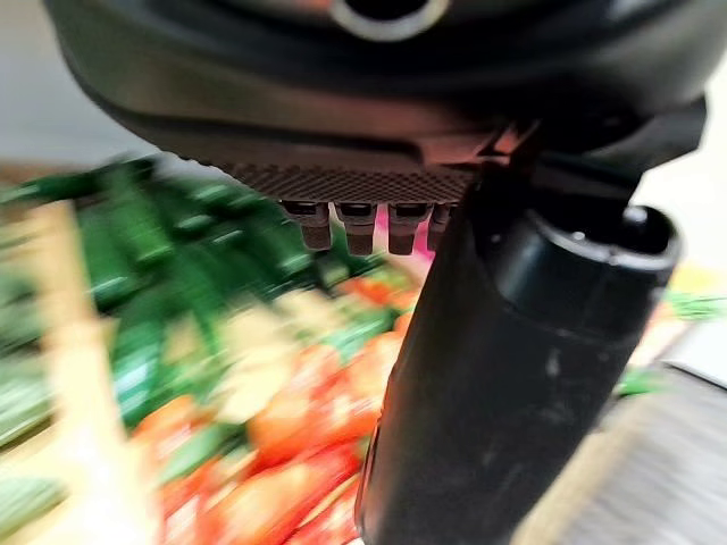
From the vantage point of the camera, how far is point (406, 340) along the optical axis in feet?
0.239

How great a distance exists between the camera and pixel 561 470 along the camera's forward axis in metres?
0.064

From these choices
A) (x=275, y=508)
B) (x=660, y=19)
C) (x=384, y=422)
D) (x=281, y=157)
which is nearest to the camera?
(x=660, y=19)

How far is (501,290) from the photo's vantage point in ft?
0.161

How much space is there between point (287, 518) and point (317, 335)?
163mm

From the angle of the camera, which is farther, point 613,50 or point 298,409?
point 298,409

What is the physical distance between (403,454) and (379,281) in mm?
384

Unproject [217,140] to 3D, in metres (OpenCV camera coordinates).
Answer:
(-0.028, -0.025, 0.059)

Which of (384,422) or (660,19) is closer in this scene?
(660,19)

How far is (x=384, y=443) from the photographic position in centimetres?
8.5

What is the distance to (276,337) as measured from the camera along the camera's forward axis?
1.039ft

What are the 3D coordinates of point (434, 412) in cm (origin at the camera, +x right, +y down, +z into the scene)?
(1.0, 2.4, 6.6)

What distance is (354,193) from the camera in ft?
0.266

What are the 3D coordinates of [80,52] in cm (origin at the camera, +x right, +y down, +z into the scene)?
(-4.1, -3.2, 4.6)

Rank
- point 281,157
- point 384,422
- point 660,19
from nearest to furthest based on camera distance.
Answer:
1. point 660,19
2. point 281,157
3. point 384,422

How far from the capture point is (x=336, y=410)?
9.40 inches

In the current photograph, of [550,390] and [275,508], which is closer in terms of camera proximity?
[550,390]

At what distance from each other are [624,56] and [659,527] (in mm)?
1260

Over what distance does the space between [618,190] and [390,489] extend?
0.271 ft

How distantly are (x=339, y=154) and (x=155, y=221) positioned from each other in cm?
40.6

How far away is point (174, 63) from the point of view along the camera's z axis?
0.145 feet

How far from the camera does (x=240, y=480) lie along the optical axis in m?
0.194

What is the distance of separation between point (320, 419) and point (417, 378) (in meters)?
0.182
